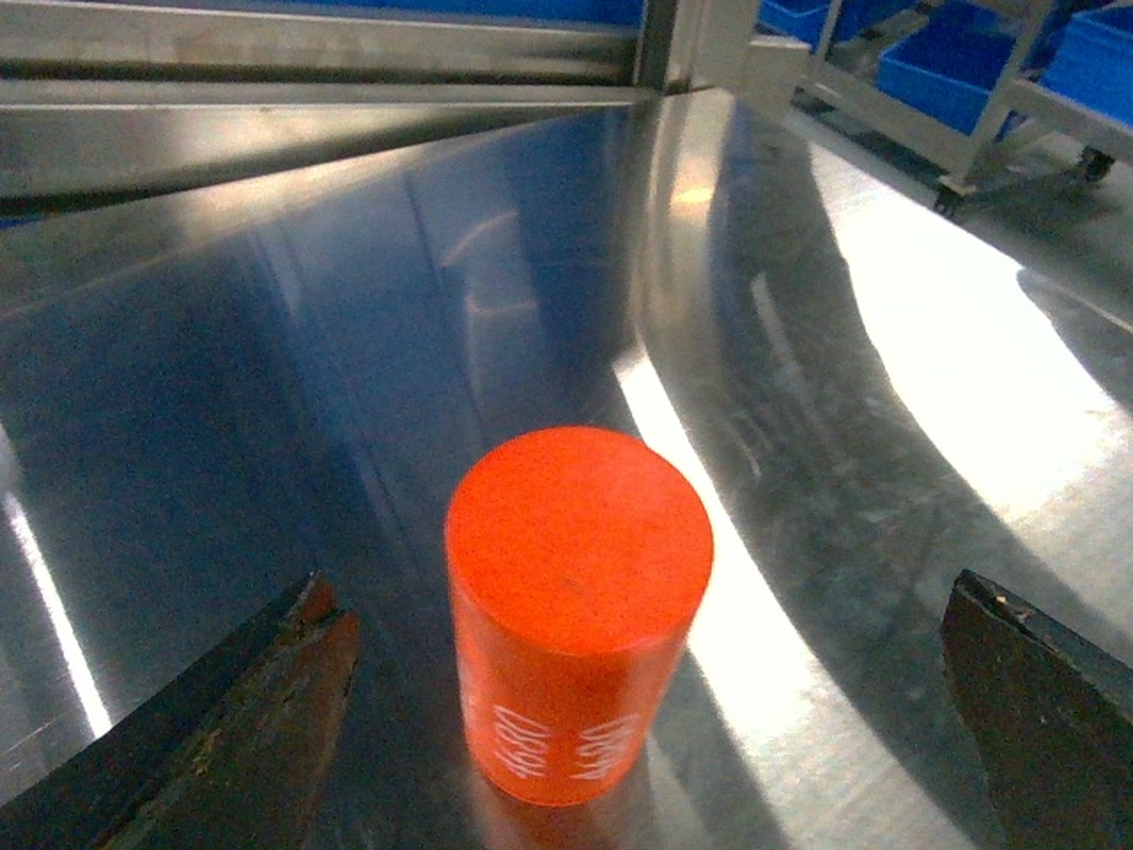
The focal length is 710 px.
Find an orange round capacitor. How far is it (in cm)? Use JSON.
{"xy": [576, 532], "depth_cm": 12.6}
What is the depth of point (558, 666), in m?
0.116
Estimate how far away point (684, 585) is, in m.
0.118
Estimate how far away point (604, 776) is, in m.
0.161
